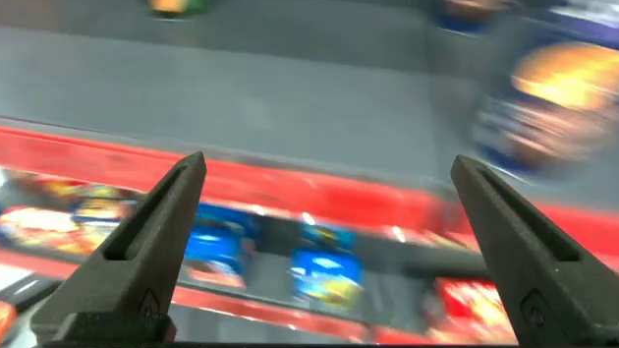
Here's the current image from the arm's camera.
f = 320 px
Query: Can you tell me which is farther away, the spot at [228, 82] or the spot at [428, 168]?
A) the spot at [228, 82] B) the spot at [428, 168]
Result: A
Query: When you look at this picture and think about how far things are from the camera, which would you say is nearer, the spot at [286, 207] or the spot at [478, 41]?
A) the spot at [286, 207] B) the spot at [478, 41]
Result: A
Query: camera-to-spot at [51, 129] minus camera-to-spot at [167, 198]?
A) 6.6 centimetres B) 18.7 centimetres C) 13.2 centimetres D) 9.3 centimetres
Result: B
